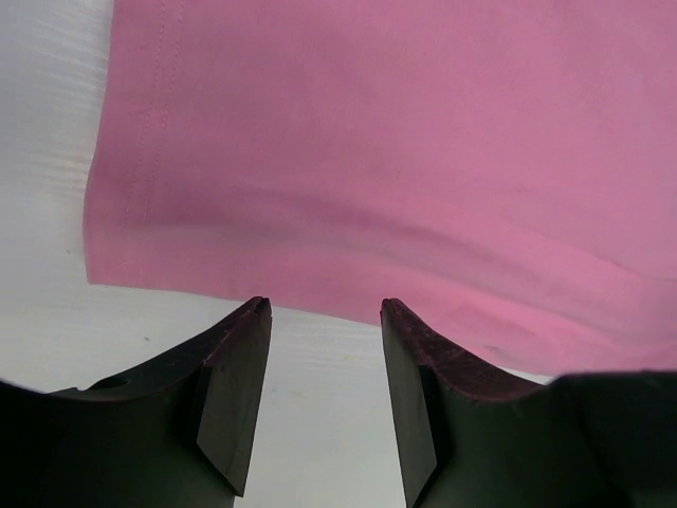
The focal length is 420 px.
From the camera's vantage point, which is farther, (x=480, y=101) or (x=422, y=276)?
(x=422, y=276)

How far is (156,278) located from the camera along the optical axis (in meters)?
0.20

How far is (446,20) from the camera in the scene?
0.18m

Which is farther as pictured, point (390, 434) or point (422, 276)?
point (390, 434)

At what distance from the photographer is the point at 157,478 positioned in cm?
6.5

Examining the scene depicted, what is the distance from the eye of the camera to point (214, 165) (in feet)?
0.61

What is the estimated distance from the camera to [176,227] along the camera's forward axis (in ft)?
0.63

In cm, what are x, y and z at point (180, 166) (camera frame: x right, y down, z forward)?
(-7.1, -4.1, 18.2)

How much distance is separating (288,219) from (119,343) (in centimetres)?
11.0

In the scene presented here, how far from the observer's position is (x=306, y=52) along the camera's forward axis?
0.570 ft

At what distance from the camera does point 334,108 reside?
0.615ft

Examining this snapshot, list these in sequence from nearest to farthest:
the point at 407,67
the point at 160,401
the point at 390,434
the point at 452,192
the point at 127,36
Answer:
the point at 160,401, the point at 127,36, the point at 407,67, the point at 452,192, the point at 390,434

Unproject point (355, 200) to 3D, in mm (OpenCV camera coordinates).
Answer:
(7, -30, 211)

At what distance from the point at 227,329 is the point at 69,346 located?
5.86 inches

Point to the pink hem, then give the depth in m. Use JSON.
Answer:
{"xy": [316, 245], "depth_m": 0.217}

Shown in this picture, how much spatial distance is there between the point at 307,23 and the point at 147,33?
62 mm

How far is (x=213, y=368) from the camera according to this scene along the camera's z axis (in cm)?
8.6

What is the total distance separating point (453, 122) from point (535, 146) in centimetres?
5.4
